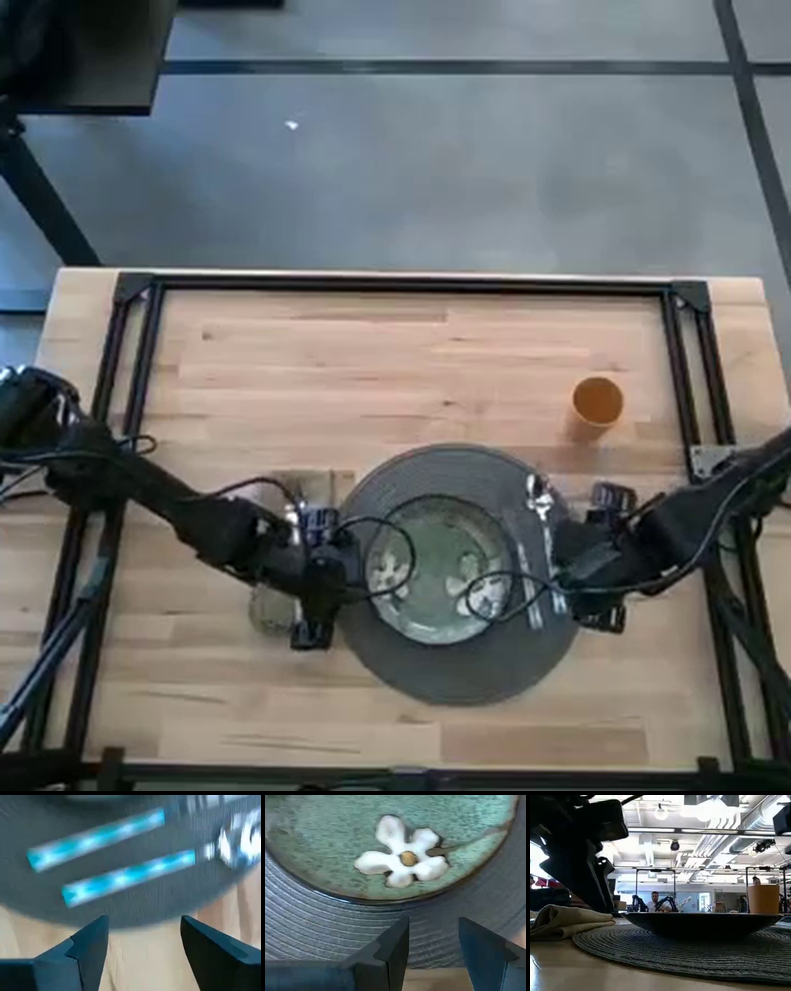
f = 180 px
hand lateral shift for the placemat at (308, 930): left: 0.09m
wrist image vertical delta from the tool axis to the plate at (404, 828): up: 0.06m
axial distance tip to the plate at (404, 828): 0.07m
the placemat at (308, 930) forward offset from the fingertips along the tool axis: 0.02m
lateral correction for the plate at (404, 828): left
